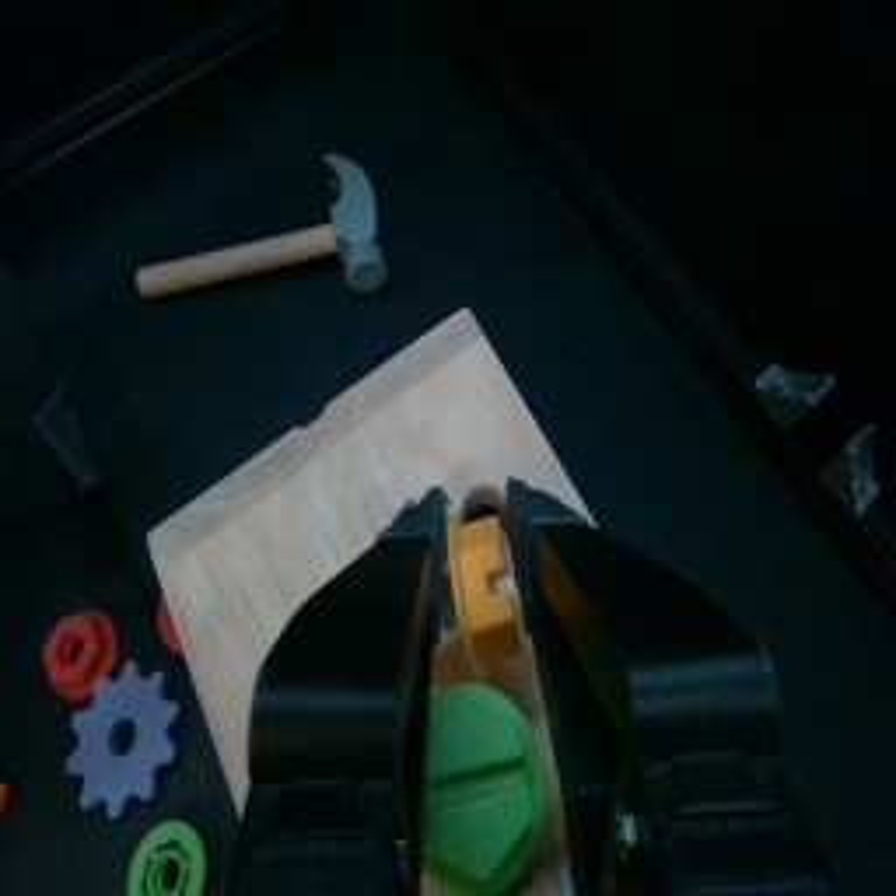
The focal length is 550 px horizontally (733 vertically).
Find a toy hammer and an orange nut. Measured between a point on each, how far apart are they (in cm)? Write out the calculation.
Toy hammer: pixel (351, 232), depth ≈ 34.0 cm
Orange nut: pixel (82, 649), depth ≈ 28.4 cm
Difference across the image ≈ 22.1 cm
Depth difference = 34.0 - 28.4 = 5.6 cm
Total distance = sqrt(difference across the image^2 + depth difference^2) = sqrt(22.1^2 + 5.6^2) = 22.8 cm
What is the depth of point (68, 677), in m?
0.271
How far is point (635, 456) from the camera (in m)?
0.320
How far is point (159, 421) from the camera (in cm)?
32.3
